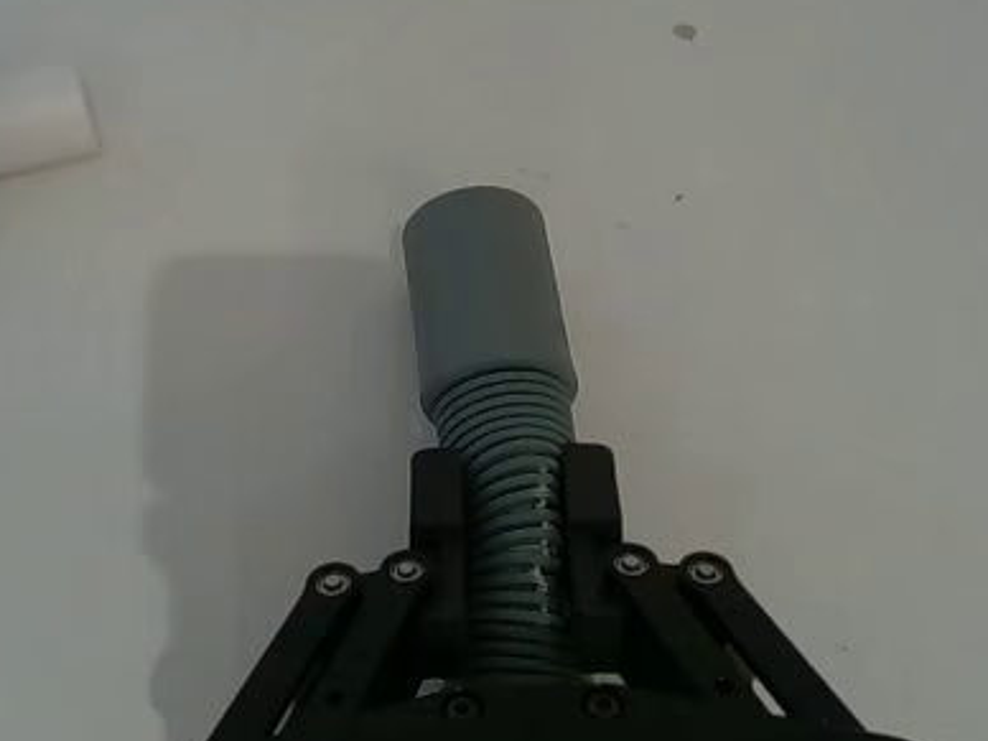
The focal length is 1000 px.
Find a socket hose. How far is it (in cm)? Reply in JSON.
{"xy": [482, 286], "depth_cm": 18.3}
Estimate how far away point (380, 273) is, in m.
0.22
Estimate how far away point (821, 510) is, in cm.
19.9
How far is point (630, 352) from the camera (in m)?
0.21
